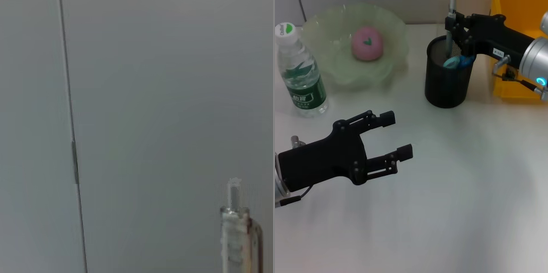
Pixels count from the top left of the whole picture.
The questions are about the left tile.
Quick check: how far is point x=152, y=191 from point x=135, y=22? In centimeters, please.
A straight line from point x=152, y=191 to point x=135, y=22 would be 15.4 centimeters long.
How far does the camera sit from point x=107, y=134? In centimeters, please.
The distance from the camera to point x=107, y=134 is 44.9 centimeters.
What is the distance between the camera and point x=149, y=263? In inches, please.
From the viewpoint of this photo, point x=149, y=263 is 17.2 inches away.
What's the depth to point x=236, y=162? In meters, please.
The range from the camera to point x=236, y=162 is 0.362 meters.
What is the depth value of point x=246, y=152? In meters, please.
Looking through the camera, point x=246, y=152 is about 0.356 meters away.
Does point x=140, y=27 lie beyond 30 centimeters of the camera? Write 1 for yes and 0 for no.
1
